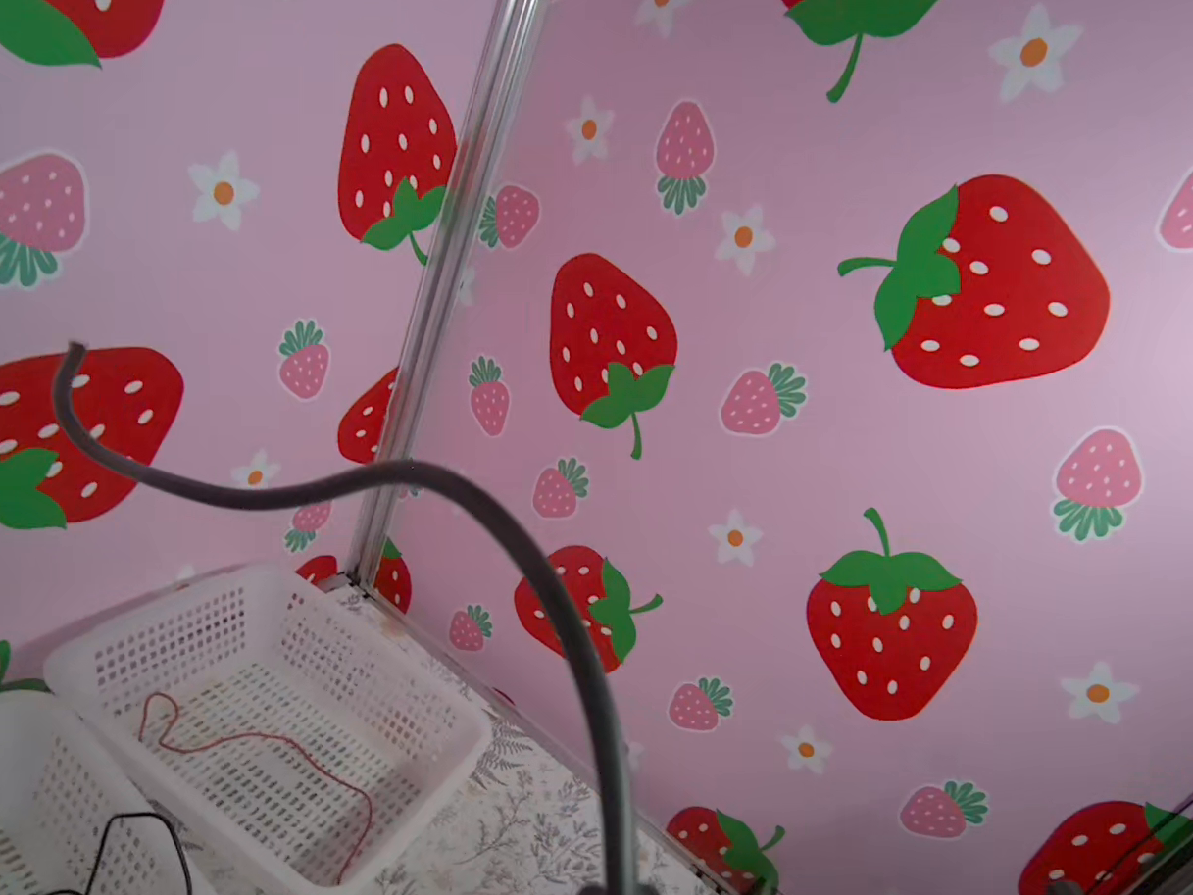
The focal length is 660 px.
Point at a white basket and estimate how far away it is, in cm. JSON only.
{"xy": [266, 658], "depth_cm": 79.7}
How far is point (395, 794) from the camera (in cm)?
73.4
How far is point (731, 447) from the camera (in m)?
0.731
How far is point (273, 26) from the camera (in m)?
0.542
